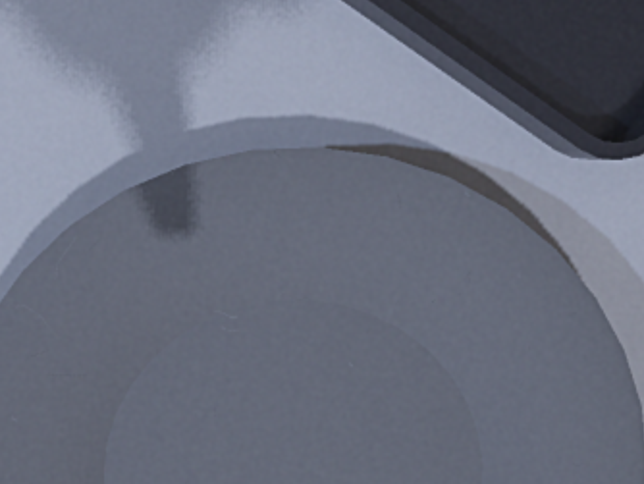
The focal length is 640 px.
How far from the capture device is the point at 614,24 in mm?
206

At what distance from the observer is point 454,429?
218mm

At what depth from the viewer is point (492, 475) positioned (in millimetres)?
221

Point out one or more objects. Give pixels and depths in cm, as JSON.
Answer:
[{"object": "plate", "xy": [305, 446], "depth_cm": 21.4}]

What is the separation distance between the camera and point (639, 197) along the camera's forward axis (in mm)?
218

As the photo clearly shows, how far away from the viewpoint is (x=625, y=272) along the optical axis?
0.221 meters

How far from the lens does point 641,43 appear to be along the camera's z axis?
0.683 feet

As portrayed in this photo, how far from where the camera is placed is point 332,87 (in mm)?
203
